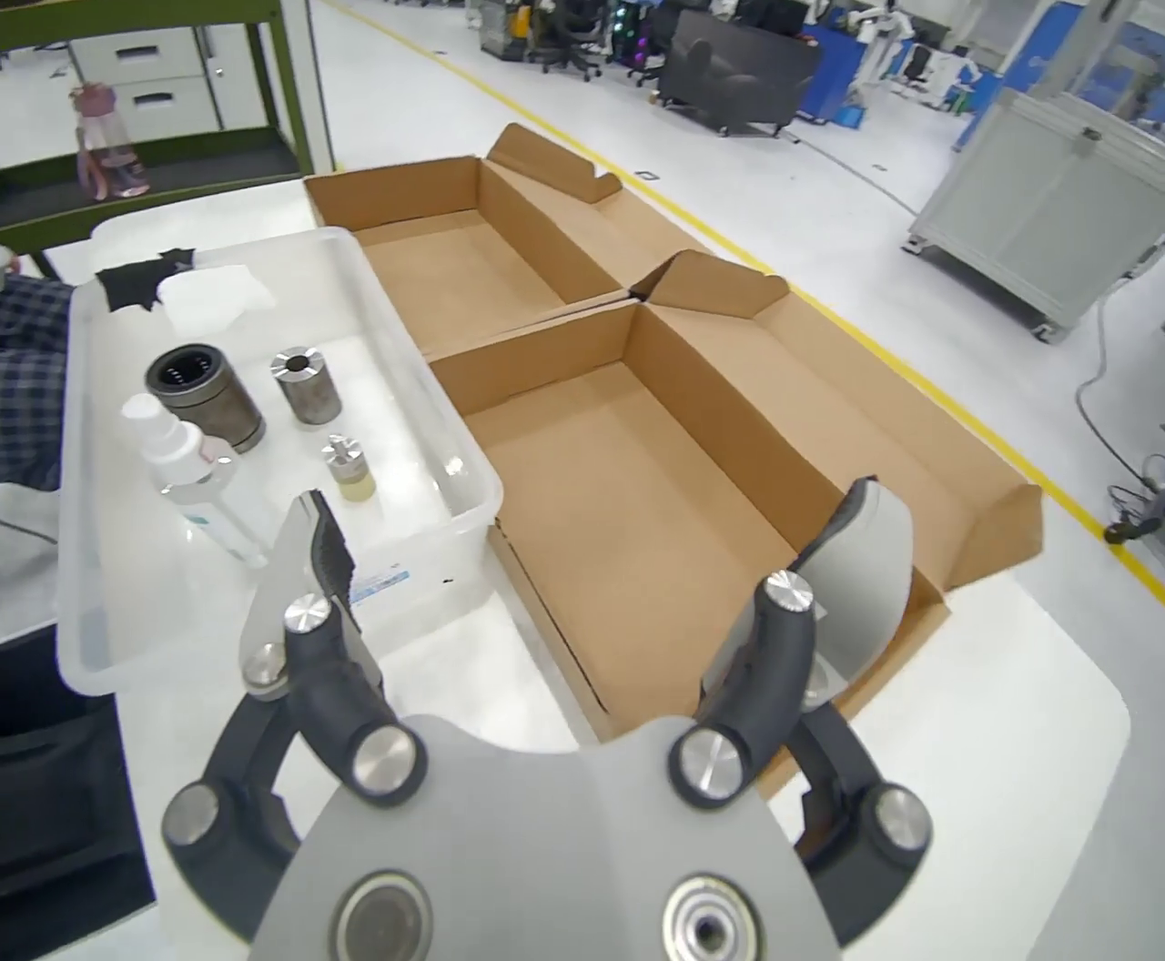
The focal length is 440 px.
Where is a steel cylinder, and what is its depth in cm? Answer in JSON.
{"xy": [304, 384], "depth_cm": 32.6}
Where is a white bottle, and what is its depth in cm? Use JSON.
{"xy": [191, 475], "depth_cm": 21.2}
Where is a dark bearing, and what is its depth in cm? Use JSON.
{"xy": [206, 390], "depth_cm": 28.7}
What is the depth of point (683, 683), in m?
0.278
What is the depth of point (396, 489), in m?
0.338
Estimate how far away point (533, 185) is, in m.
0.565
